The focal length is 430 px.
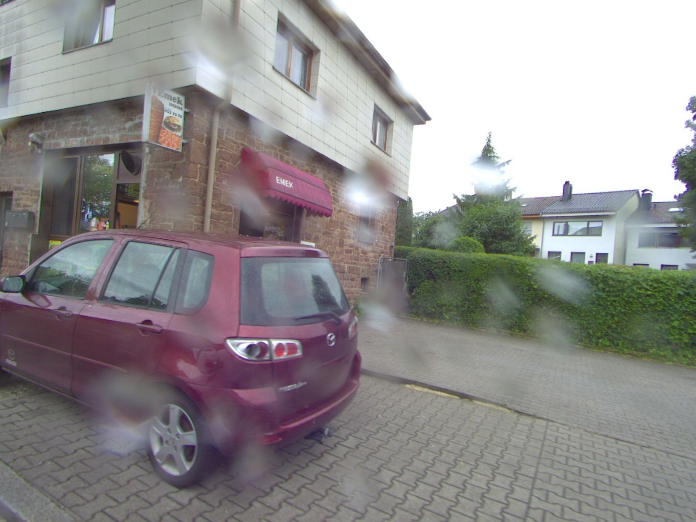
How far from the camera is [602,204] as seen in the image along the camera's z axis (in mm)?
38653

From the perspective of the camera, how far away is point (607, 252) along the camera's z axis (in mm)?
36888

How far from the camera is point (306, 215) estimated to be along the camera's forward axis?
10.2 meters

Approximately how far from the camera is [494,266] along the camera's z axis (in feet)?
39.5

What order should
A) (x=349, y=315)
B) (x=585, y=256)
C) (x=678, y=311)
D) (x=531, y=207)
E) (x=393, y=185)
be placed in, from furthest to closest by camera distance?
1. (x=531, y=207)
2. (x=585, y=256)
3. (x=393, y=185)
4. (x=678, y=311)
5. (x=349, y=315)

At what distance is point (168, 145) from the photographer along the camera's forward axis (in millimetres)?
6820

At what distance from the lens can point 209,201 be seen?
735 cm

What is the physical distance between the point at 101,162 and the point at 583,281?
11.5 meters

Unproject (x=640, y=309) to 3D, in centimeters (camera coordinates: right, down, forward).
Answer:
(708, 114, 1048)

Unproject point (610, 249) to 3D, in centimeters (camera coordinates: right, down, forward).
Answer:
(2221, -93, 3674)

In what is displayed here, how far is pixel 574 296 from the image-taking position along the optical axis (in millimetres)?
11147

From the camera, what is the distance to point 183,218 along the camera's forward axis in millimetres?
7075

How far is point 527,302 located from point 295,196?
7.07 meters

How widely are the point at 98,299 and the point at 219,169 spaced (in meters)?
5.17

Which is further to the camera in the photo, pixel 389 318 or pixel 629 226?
pixel 629 226

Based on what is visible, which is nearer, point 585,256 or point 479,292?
point 479,292

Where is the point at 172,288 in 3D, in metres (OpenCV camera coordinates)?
(-1.14, 0.18, 2.78)

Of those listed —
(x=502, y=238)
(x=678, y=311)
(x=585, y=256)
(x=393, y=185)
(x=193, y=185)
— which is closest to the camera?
(x=193, y=185)

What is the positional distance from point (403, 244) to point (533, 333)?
28.1 metres

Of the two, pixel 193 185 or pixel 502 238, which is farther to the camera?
pixel 502 238

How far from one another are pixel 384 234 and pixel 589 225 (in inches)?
1221

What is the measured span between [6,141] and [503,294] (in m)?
12.9

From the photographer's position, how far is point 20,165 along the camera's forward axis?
31.6 feet
